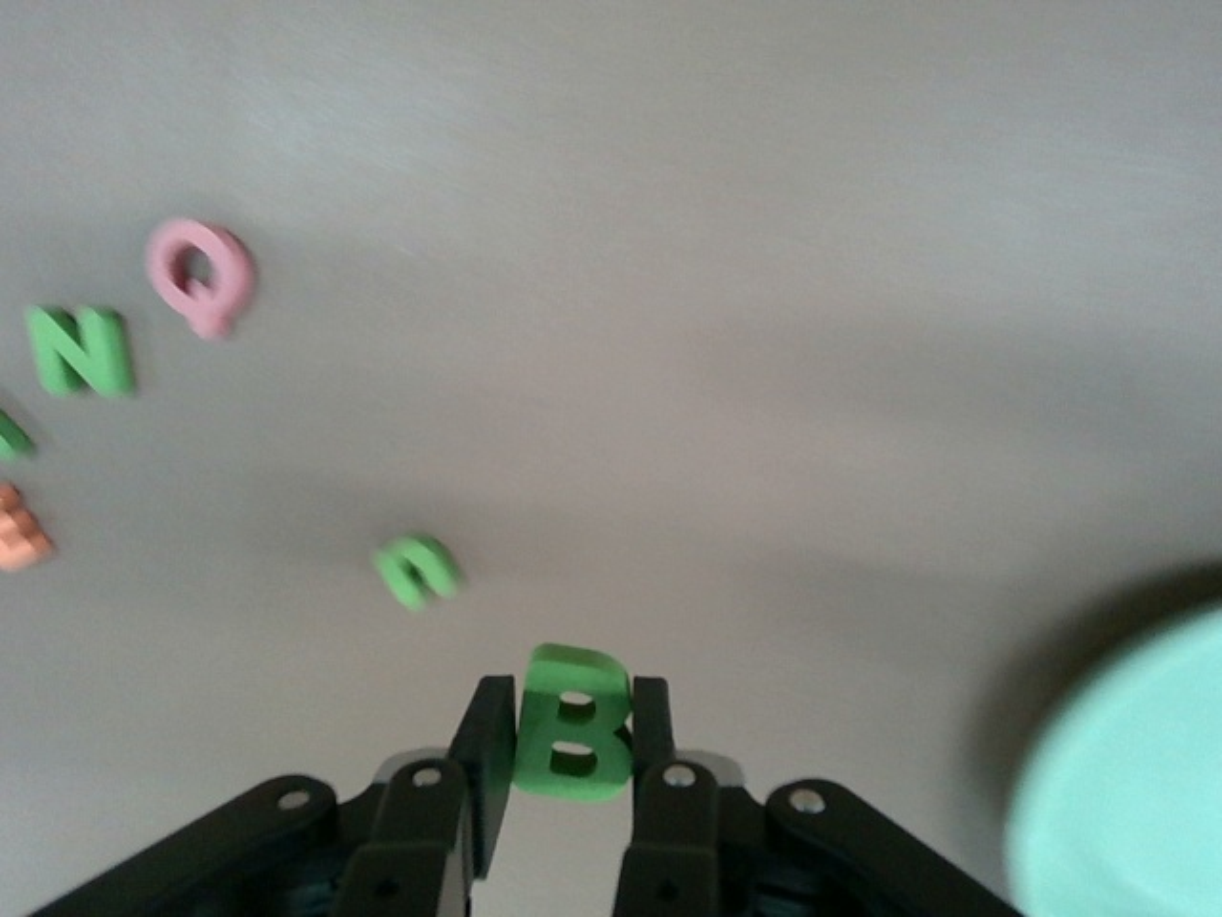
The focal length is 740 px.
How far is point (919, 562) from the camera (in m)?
0.269
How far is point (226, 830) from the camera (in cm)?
10.2
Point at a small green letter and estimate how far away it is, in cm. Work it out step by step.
Position in the image: (415, 570)
Endpoints: (387, 585), (450, 554)
Size in the image = √((450 − 387)² + (585 − 554)²) = 70 px
Real size ≈ 2.7 cm
Distance from the camera = focal length × real size ÷ size in the image = 740 × 2.7 ÷ 70 = 28.5 cm
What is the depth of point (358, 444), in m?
0.276
